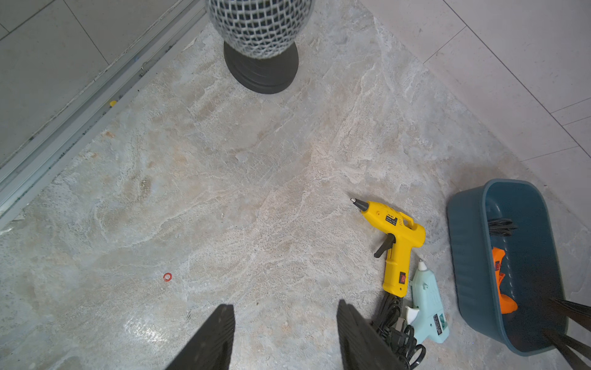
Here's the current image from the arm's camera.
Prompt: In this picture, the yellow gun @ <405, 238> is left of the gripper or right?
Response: Right, I think.

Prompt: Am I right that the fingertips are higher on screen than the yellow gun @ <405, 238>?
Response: No.

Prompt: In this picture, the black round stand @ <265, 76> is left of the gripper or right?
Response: Left, I think.

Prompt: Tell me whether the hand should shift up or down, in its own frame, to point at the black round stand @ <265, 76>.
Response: Move the gripper up.

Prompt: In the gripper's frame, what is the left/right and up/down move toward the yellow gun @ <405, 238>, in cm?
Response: Shift 18.0 centimeters to the right and 11.1 centimeters down.

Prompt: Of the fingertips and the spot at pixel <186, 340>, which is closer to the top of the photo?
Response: The fingertips are closer to the top edge than the spot at pixel <186, 340>.

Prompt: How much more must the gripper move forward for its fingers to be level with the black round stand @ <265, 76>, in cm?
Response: Estimated 27.1 centimeters.

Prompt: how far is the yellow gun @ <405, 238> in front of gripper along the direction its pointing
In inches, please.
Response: 7.5 inches more.

